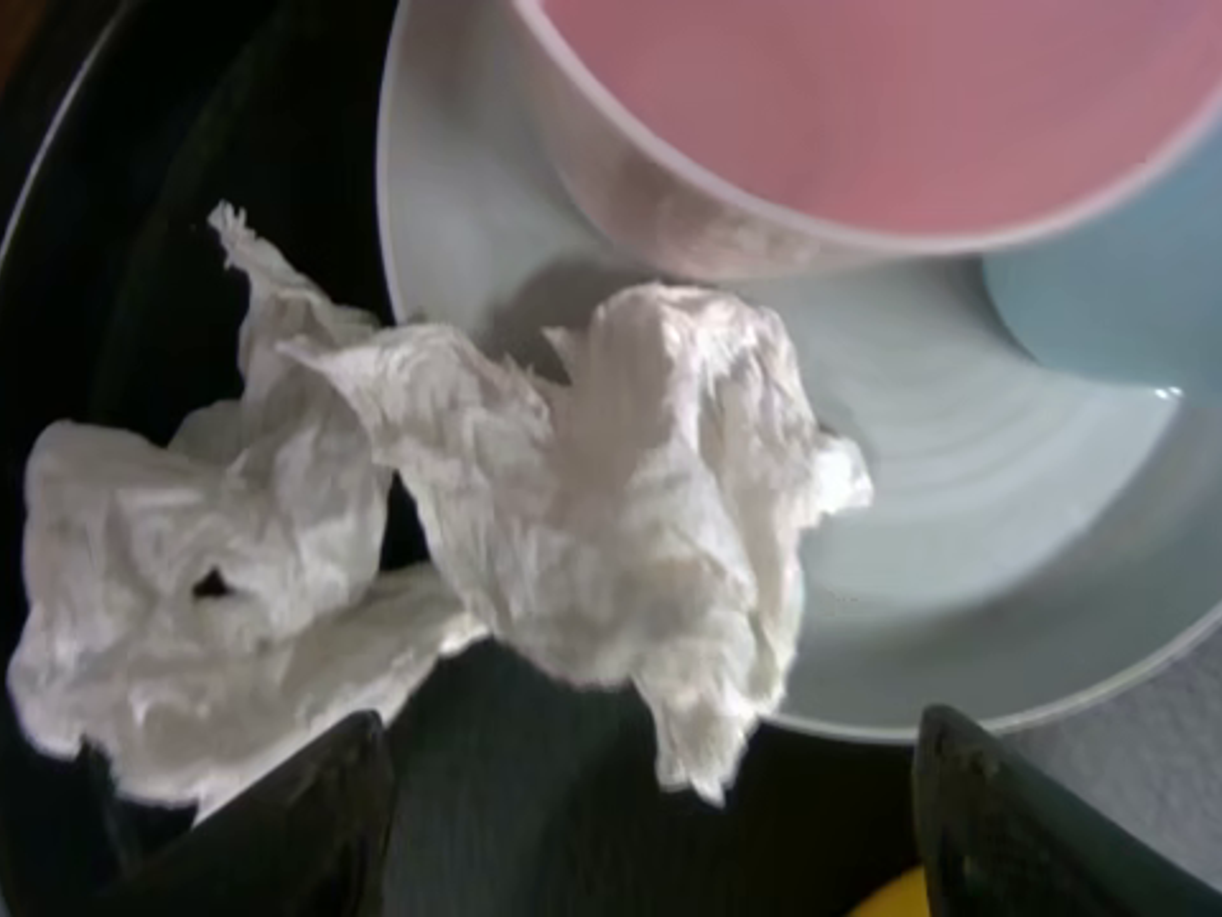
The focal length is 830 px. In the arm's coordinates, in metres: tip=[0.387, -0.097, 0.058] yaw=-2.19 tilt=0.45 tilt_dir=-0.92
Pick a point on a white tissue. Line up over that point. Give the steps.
White tissue: at (619, 492)
Going straight down, the gripper lands at: (639, 716)
Gap right in the image ≈ -0.003 m
Gap up in the image ≈ 0.028 m
Image right, in the arm's axes = (cos(yaw), sin(yaw)) = (cos(-2.19), sin(-2.19)) = (-0.580, -0.814)
Image up, in the arm's axes = (-sin(yaw), cos(yaw)) = (0.814, -0.580)
Move = gap right × image right + gap up × image up = -0.003 × (-0.580, -0.814) + 0.028 × (0.814, -0.580) = (0.025, -0.014) m
Goal = tip + move = (0.387, -0.097) + (0.025, -0.014) = (0.412, -0.111) m
Distance to move = √(0.025² + (-0.014)²) = 0.029 m
Lined up before moving (within 0.02 m)? 0.029 ≥ 0.02, so no
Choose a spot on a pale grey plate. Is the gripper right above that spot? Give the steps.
Pale grey plate: at (1078, 526)
Going straight down, the gripper lands at: (639, 716)
Gap right in the image ≈ 0.097 m
Gap up in the image ≈ 0.019 m
Image right, in the arm's axes = (cos(yaw), sin(yaw)) = (cos(-2.19), sin(-2.19)) = (-0.580, -0.814)
Image up, in the arm's axes = (-sin(yaw), cos(yaw)) = (0.814, -0.580)
Move = gap right × image right + gap up × image up = 0.097 × (-0.580, -0.814) + 0.019 × (0.814, -0.580) = (-0.041, -0.090) m
Goal = tip + move = (0.387, -0.097) + (-0.041, -0.090) = (0.346, -0.187) m
Distance to move = √((-0.041)² + (-0.090)²) = 0.099 m
Lined up (within 0.02 m)? 0.099 ≥ 0.02, so no
